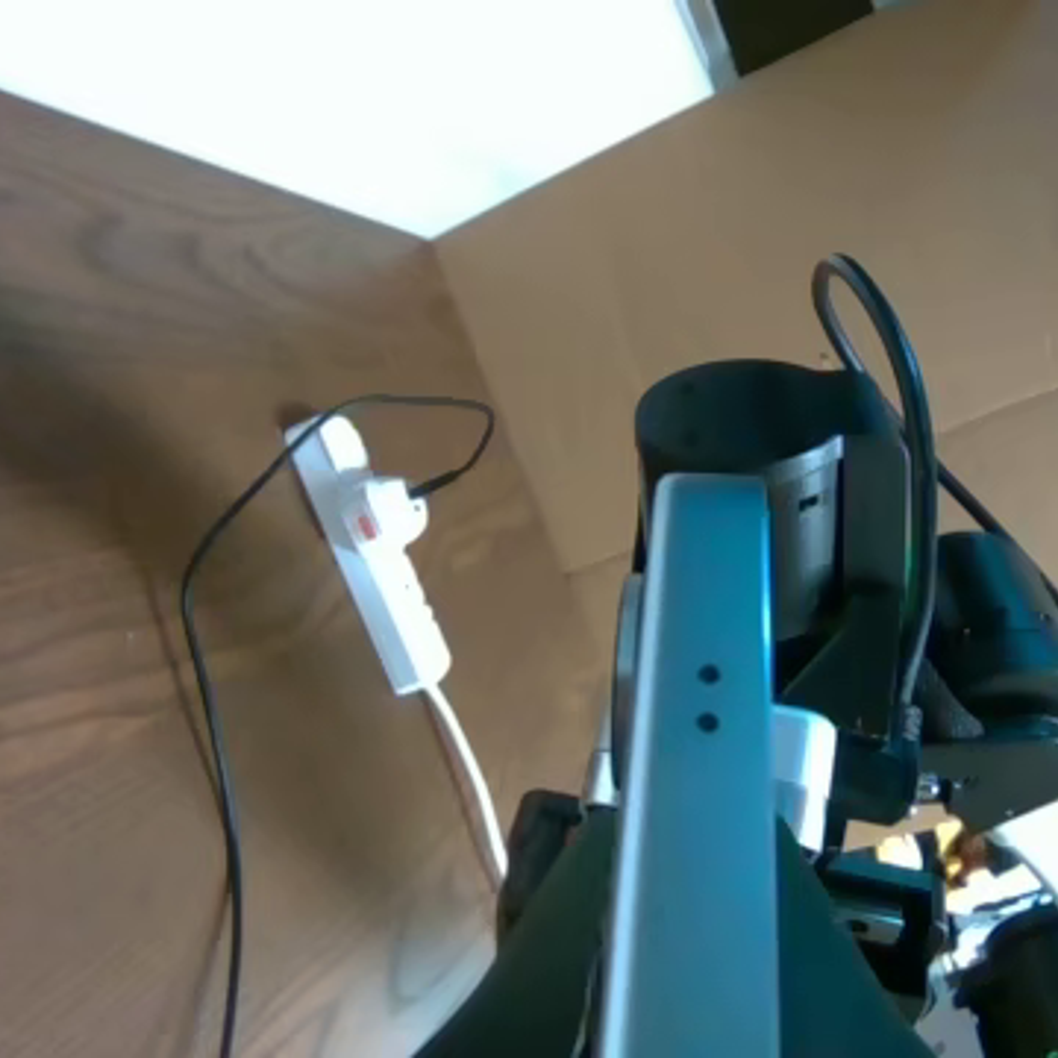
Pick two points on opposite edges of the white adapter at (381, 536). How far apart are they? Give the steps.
Physical span ≈ 20.4 cm
Endpoints: (330, 420), (444, 675)
Span in the image = sqrt((444 - 330)^2 + (675 - 420)^2) = 279 px
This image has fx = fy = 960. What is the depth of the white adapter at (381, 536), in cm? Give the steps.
Depth = focal length * physical span / span in the image = 960 * 20.4 / 279 = 70.2 cm
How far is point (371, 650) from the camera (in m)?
0.68
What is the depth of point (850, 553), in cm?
25.8
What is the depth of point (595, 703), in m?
1.07
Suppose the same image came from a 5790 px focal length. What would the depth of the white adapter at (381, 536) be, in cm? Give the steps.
Depth = focal length * physical span / span in the image = 5790 * 20.4 / 279 = 423.4 cm
